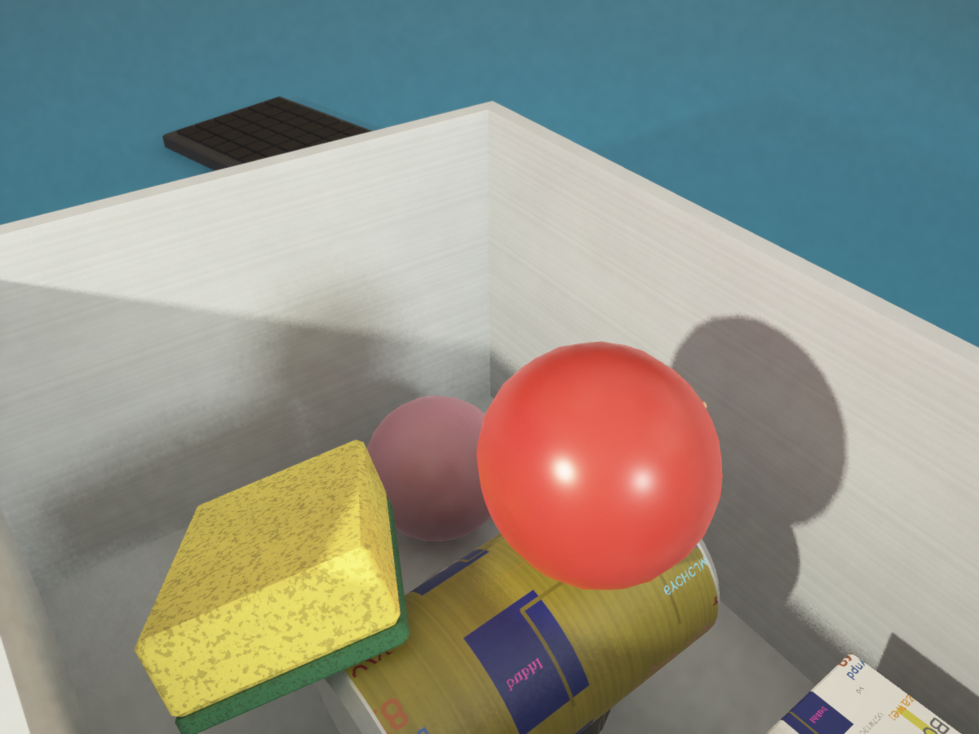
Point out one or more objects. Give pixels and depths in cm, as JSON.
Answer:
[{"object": "ball", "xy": [431, 467], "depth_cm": 38.1}, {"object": "can", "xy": [521, 648], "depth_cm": 26.0}]

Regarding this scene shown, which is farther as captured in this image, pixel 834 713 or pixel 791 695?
pixel 791 695

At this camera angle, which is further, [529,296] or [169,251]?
[529,296]

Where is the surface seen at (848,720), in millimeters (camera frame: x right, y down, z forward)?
(107, 106, 269)

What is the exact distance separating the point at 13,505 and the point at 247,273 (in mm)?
136

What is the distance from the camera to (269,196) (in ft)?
1.21

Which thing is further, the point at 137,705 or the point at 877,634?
the point at 137,705

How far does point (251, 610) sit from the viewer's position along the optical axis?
245 mm

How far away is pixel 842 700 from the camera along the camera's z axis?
0.27m

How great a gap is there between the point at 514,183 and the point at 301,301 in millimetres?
111

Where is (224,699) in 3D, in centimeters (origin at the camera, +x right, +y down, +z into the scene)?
(-7.4, 9.3, 25.1)

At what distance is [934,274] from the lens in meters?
0.62

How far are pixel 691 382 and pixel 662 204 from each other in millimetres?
72

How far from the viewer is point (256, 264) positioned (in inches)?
15.04

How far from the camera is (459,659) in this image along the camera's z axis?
25.6 centimetres

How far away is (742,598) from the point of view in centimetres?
38.0

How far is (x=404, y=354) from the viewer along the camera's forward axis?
457mm

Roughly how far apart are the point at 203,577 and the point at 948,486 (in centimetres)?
22.8
